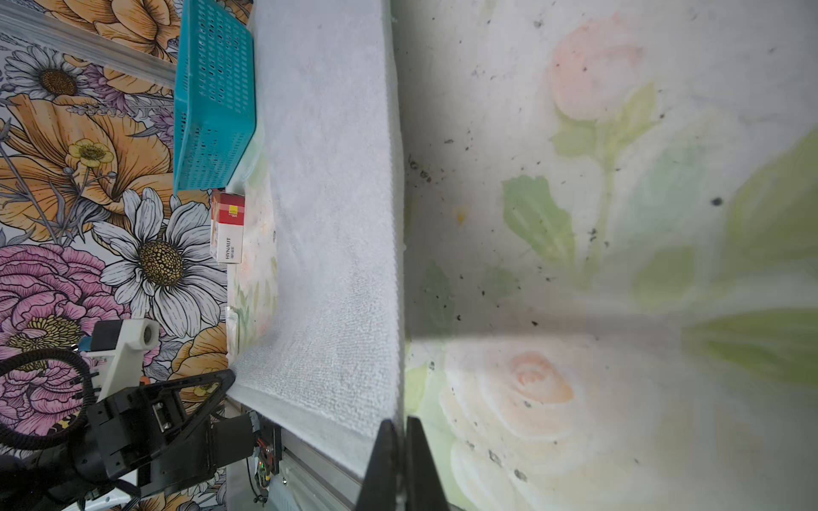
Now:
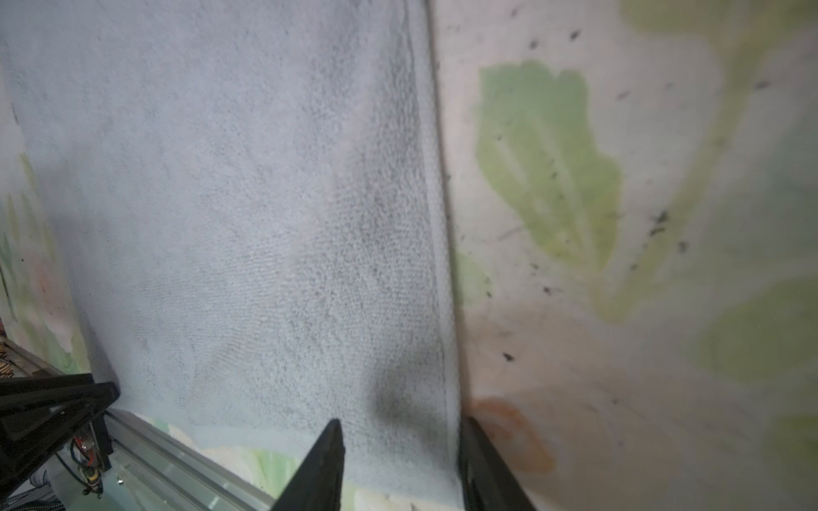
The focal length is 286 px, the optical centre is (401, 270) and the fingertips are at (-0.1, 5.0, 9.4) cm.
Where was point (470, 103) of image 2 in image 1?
[499, 196]
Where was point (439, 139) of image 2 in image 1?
[486, 214]
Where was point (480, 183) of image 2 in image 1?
[507, 231]
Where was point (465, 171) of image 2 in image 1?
[499, 226]
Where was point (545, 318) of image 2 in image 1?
[550, 295]
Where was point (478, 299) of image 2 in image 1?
[513, 292]
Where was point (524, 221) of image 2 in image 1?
[531, 245]
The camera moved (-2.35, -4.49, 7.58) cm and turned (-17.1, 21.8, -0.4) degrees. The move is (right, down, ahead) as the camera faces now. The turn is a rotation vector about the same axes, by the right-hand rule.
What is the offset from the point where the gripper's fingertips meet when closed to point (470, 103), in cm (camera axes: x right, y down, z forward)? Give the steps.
In image 1: (499, 196)
Lens distortion: small
Without the rotation = (499, 196) rotated by (17.1, -21.8, 0.4) degrees = (392, 101)
Shift in x = 392 - 470 = -78 px
Pixels from centre = 392 - 401 = -9 px
Depth = (focal length × move right - pixels from centre × move ahead) / shift = (286 × (-2.35) - (-9) × 7.58) / (-78) = (-672.1 - (-68.22)) / (-78) = -603.88 / (-78) = 7.7 cm
Right of the camera ≈ 1.9 cm
Down from the camera ≈ -4.2 cm
Offset = (right, down, depth) - fingertips = (1.9, -4.2, 7.7) - (-0.1, 5.0, 9.4) = (2.0, -9.2, -1.7) cm
Would the fingertips close on that exact spot? no
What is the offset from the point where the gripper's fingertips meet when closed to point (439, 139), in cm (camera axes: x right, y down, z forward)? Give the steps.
In image 1: (486, 214)
Lens distortion: small
Without the rotation = (486, 214) rotated by (17.1, -21.8, 0.4) degrees = (378, 121)
Shift in x = 378 - 439 = -61 px
Pixels from centre = 378 - 401 = -23 px
Depth = (focal length × move right - pixels from centre × move ahead) / shift = (286 × (-2.35) - (-23) × 7.58) / (-61) = (-672.1 - (-174.34)) / (-61) = -497.76 / (-61) = 8.2 cm
Right of the camera ≈ 1.1 cm
Down from the camera ≈ -3.5 cm
Offset = (right, down, depth) - fingertips = (1.1, -3.5, 8.2) - (-0.1, 5.0, 9.4) = (1.2, -8.5, -1.2) cm
Would the fingertips close on that exact spot? no
